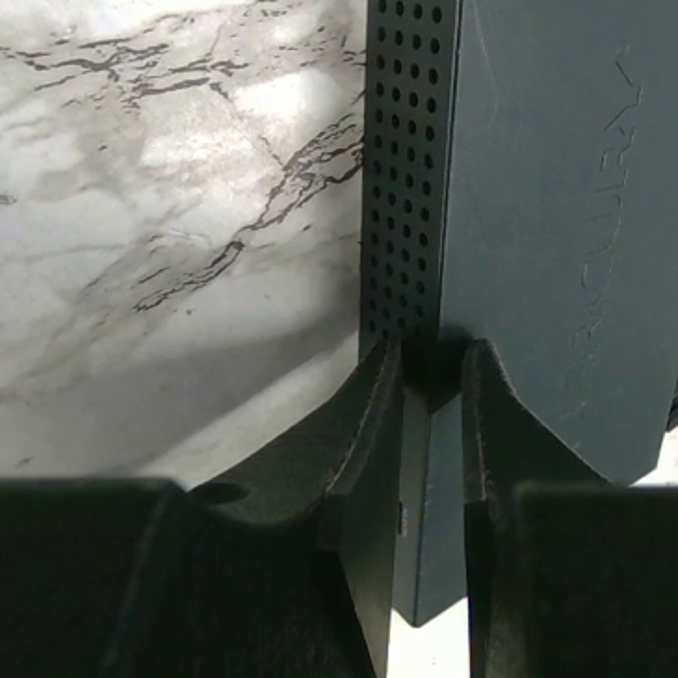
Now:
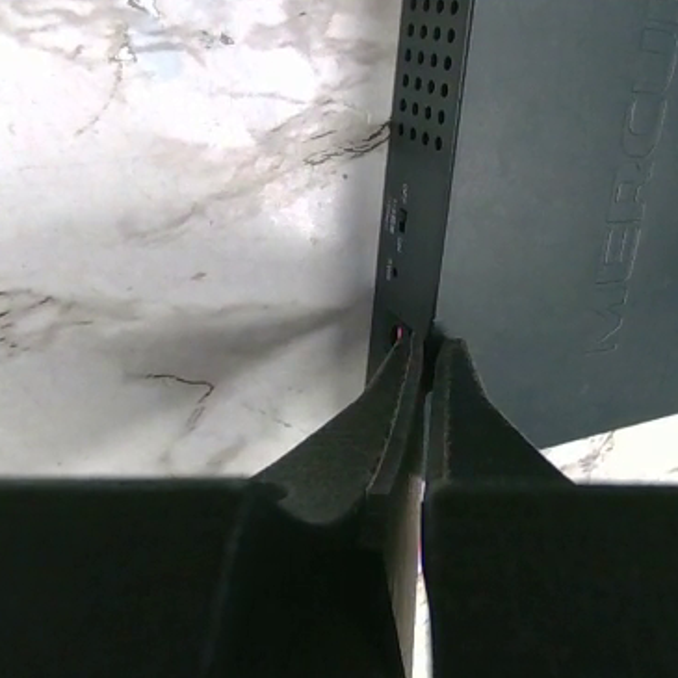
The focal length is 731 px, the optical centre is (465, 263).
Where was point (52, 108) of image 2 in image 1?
out of view
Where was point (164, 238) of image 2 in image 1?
out of view
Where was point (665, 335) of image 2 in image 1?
[563, 399]
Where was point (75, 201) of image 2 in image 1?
out of view
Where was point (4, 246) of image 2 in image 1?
out of view
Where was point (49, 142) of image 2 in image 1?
out of view
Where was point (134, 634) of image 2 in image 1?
on the gripper
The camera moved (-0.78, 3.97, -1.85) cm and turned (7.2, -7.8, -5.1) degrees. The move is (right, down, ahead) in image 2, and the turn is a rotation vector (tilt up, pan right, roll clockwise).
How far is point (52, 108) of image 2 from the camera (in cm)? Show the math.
Same point in image 1: out of view, so can't triangulate
Depth by eye ≈ 12.0 cm
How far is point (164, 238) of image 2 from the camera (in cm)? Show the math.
Same point in image 1: out of view, so can't triangulate
Depth by eye ≈ 13.6 cm
